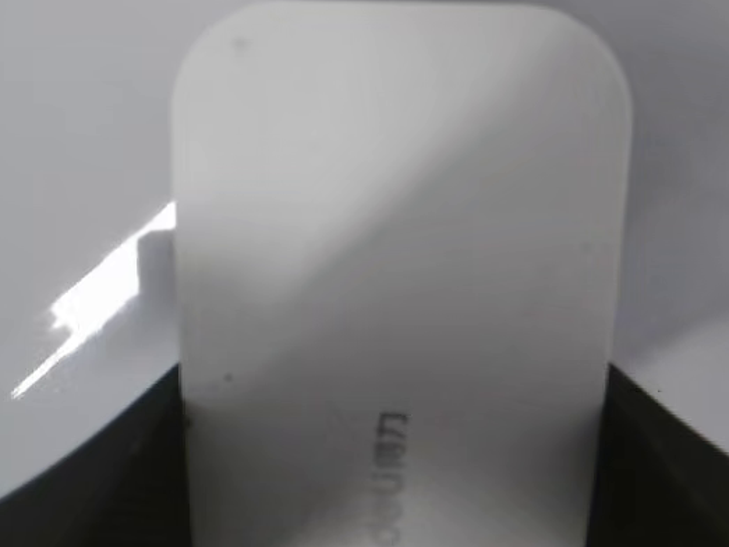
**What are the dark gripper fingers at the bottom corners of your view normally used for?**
Grasping and holding objects

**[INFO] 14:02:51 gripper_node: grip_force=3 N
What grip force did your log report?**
3 N

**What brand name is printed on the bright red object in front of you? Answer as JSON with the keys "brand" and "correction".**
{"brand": "deli 得力", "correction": "The object with the printing is white or pale grey, not bright red."}

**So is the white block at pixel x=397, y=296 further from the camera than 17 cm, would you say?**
no

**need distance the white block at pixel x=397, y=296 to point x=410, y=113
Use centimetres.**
2.5 cm

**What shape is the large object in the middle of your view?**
A rectangle with rounded corners

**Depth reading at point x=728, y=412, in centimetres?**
16.7 cm

